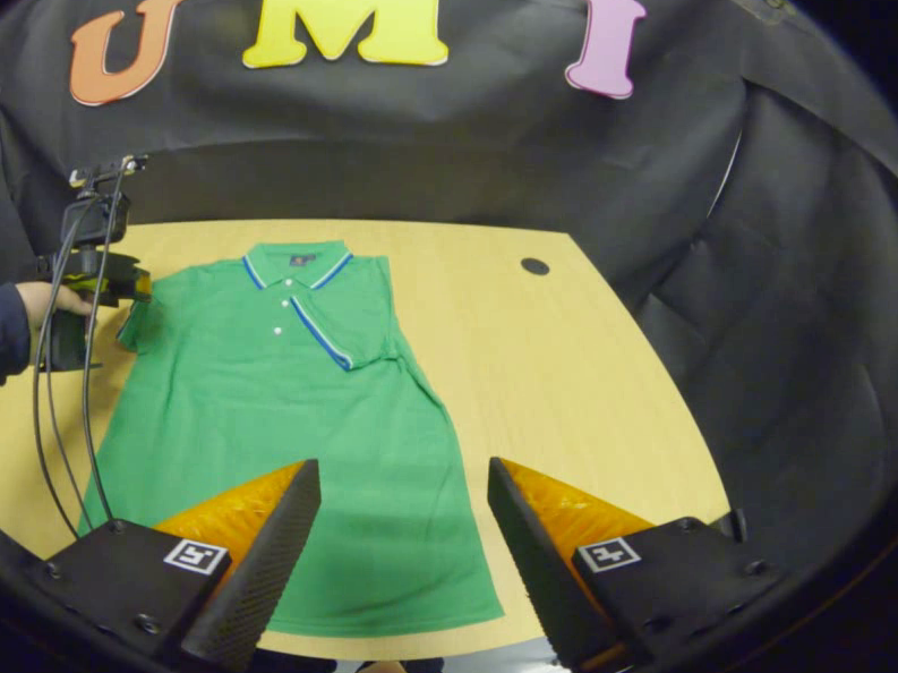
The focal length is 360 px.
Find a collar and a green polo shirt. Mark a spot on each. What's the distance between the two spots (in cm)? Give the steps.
Collar: at (280, 262), depth ≈ 58.4 cm
Green polo shirt: at (275, 381), depth ≈ 39.0 cm
Difference across the image ≈ 19.1 cm
Depth difference = 58.4 - 39.0 = 19.4 cm
Distance = √(difference across the image² + depth difference²) = √(19.1² + 19.4²) = 27.2 cm
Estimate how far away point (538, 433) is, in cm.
36.1
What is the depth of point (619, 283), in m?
0.84
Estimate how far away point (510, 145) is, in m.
0.60
